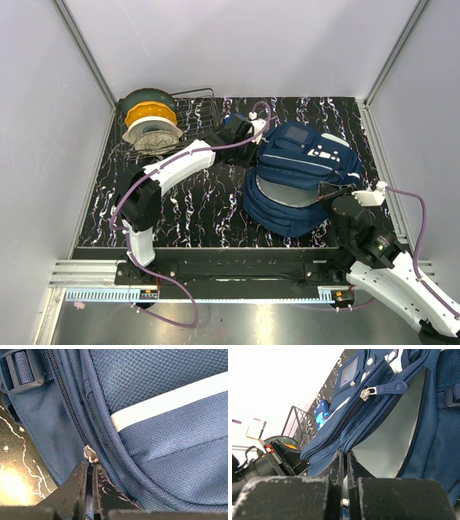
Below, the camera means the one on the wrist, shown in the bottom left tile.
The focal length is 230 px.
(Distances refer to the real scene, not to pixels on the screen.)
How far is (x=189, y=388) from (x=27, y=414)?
132mm

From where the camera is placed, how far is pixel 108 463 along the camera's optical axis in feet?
0.469

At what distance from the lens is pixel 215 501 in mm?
144

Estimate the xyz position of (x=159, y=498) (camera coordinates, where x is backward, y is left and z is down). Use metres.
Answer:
(-0.142, -0.027, 0.039)

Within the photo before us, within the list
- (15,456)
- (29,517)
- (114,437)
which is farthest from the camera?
(15,456)

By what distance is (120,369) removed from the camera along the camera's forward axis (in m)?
0.142

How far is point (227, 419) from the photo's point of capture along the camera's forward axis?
0.467ft

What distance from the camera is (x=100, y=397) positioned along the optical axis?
0.447 ft

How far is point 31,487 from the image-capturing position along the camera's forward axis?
260mm

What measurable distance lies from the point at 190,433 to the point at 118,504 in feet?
0.252

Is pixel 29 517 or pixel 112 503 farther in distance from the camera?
pixel 112 503

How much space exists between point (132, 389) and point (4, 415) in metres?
0.162

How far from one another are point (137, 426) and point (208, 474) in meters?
0.050

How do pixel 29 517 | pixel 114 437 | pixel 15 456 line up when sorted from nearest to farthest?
pixel 29 517
pixel 114 437
pixel 15 456

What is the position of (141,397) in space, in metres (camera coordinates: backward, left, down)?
(-0.143, -0.016, -0.022)

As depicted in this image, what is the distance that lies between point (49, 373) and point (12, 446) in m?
0.112

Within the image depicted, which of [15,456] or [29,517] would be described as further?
[15,456]

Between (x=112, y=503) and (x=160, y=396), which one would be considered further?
(x=160, y=396)

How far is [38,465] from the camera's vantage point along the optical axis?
259 mm

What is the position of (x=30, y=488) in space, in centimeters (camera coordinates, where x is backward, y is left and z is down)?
(-26.0, 9.6, 6.2)

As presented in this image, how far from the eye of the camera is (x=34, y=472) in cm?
25.9

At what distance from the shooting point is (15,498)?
0.840 ft
